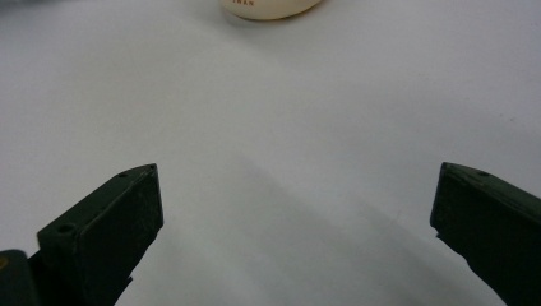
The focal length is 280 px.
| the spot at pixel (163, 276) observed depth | 12 centimeters |
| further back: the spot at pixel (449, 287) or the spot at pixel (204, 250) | The spot at pixel (204, 250) |
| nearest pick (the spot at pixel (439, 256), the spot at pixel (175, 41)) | The spot at pixel (439, 256) |
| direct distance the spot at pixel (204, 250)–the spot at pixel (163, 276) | 2 centimeters |
